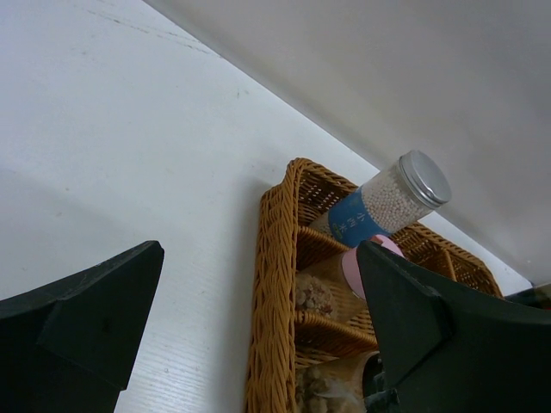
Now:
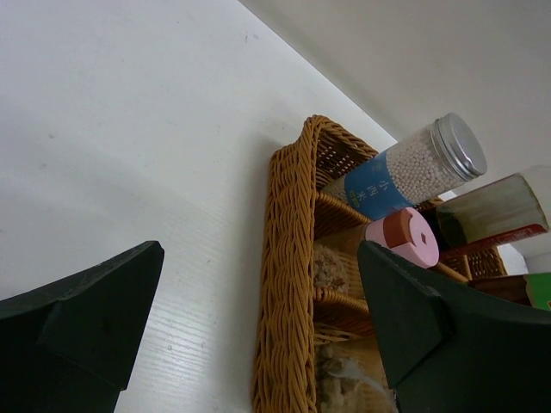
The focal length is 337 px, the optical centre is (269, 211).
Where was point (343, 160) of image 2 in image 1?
[328, 196]
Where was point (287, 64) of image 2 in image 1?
[277, 114]
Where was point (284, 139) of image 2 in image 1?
[273, 181]
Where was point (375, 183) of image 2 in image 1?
[354, 215]
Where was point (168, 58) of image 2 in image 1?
[167, 117]
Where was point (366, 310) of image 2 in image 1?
[349, 331]
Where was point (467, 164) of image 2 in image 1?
[429, 194]
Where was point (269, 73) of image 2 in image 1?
[260, 123]
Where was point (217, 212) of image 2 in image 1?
[211, 248]
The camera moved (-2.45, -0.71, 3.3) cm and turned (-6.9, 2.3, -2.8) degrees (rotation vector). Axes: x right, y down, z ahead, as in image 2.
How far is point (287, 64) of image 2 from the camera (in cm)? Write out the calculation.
In image 1: (277, 114)
Lens distortion: small
Corrected for the turn = (277, 114) rotated by (6.9, -2.3, 2.8) degrees = (269, 69)
Disparity in x = 269 - 287 = -18 px
Pixels from centre = 269 - 269 = 0 px
Depth = (focal length * move right - pixels from centre * move ahead) / disparity = (337 * (-2.45) - 0 * 3.3) / (-18) = (-825.65 - 0) / (-18) = -825.65 / (-18) = 45.9 cm
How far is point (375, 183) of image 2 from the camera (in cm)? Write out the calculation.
In image 1: (354, 215)
Lens distortion: small
Corrected for the turn = (354, 215) rotated by (6.9, -2.3, 2.8) degrees = (341, 178)
Disparity in x = 341 - 375 = -34 px
Pixels from centre = 341 - 269 = 72 px
Depth = (focal length * move right - pixels from centre * move ahead) / disparity = (337 * (-2.45) - 72 * 3.3) / (-34) = (-825.65 - 237.6) / (-34) = -1063.25 / (-34) = 31.3 cm
